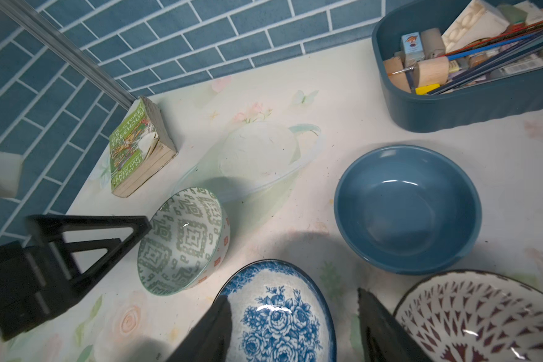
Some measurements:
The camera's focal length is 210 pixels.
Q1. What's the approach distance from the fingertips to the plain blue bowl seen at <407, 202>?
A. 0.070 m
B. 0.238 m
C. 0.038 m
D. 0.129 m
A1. D. 0.129 m

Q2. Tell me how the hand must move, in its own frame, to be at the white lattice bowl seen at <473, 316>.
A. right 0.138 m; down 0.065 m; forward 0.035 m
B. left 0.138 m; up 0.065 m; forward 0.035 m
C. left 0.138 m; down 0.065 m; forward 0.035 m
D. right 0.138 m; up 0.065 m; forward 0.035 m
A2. A. right 0.138 m; down 0.065 m; forward 0.035 m

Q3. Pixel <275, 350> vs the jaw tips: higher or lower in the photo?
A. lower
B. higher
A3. A. lower

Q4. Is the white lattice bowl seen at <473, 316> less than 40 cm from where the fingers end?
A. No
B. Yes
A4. B. Yes

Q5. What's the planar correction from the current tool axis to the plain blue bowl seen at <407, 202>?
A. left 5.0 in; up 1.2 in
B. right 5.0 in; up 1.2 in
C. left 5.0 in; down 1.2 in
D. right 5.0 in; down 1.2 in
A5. D. right 5.0 in; down 1.2 in

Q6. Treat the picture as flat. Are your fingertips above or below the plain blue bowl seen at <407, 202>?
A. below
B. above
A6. A. below

